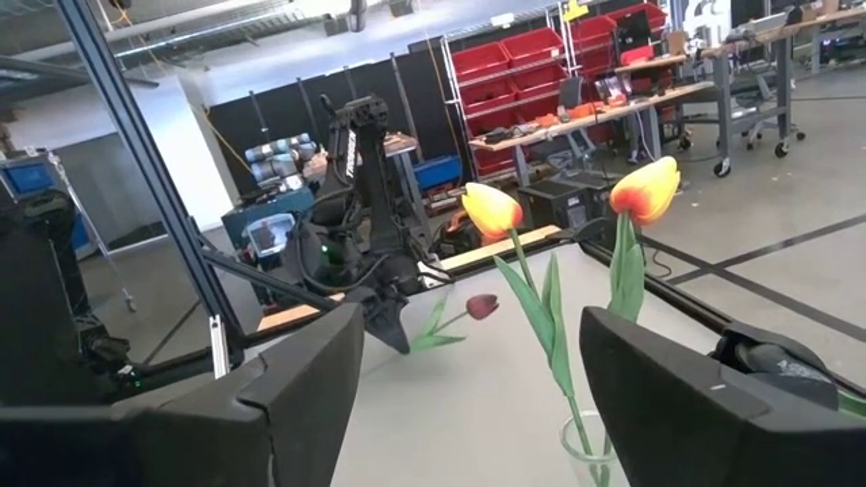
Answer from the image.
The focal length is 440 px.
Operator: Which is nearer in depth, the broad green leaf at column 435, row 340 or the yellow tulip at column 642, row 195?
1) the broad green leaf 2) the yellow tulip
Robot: 2)
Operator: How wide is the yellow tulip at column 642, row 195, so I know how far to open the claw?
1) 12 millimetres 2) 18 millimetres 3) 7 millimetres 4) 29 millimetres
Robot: 4)
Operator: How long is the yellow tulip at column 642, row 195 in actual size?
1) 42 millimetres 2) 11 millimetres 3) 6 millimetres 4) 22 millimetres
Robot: 1)
